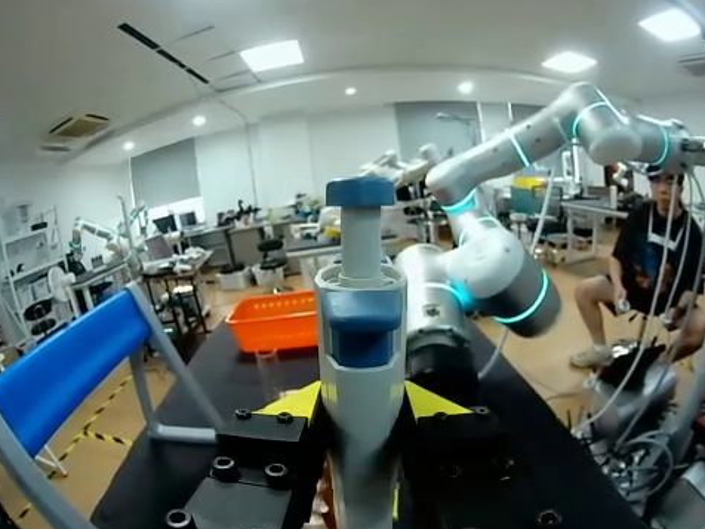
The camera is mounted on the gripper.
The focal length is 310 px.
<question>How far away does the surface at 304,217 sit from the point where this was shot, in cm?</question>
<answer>approx. 420.2 centimeters</answer>
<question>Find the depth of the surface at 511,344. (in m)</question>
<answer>approx. 1.878 meters</answer>
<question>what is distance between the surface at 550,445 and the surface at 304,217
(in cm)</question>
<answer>approx. 409.3 centimeters</answer>
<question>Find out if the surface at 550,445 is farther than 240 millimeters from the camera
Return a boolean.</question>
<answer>true</answer>
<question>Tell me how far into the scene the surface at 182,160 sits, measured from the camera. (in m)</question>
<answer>approx. 5.034 meters</answer>
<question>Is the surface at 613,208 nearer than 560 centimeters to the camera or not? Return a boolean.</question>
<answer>true</answer>
